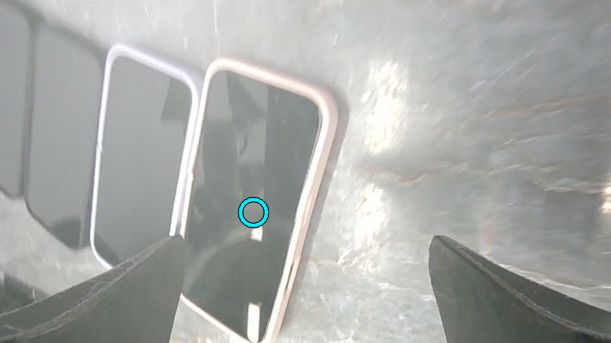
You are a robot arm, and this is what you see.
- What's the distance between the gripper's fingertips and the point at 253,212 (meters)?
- Around 0.082 meters, I'd say.
